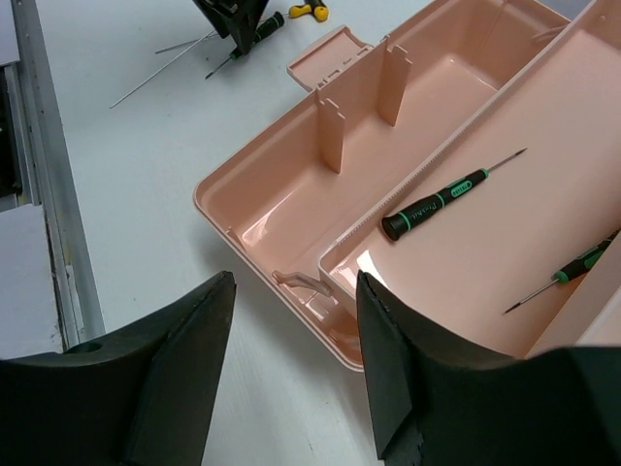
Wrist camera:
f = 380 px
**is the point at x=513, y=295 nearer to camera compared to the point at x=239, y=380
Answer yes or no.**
yes

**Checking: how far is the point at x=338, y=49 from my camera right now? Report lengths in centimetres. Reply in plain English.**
Close to 41 cm.

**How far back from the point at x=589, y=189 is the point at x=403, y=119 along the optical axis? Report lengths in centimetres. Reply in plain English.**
18 cm, approximately.

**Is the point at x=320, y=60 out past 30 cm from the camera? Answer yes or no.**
yes

